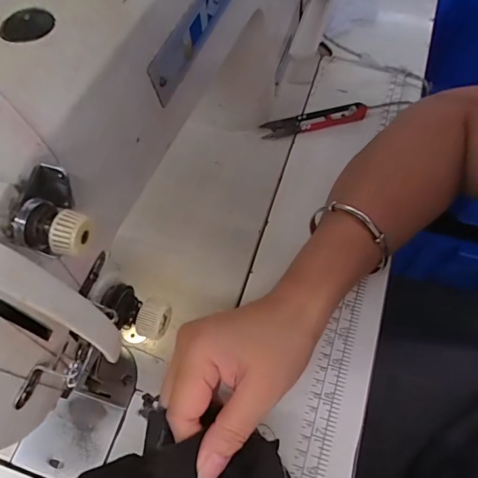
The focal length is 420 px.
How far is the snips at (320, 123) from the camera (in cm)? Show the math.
Opposite edges: (260, 128), (366, 105)
True size ≈ 11.1 cm
Size in the image = √((366 − 260)² + (128 − 105)²) = 108 px
Distance = focal length × true size / size in the image = 420 × 11.1 / 108 = 43.2 cm
